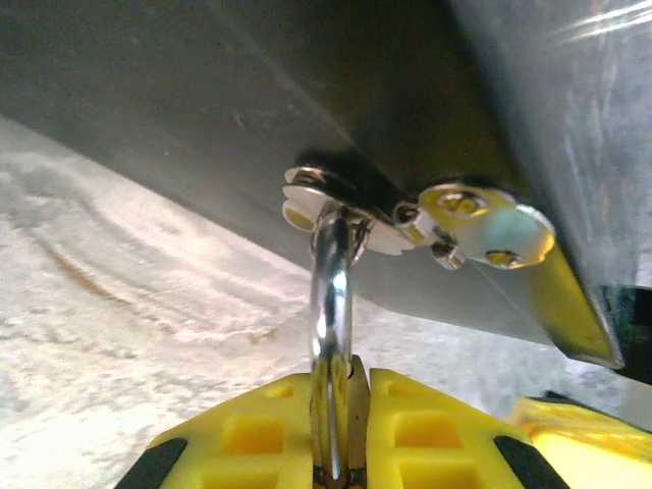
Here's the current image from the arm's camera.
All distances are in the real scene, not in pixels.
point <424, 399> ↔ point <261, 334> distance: 7.2 cm
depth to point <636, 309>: 17.9 cm
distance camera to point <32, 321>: 8.6 cm
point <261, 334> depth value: 13.5 cm
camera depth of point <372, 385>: 8.1 cm
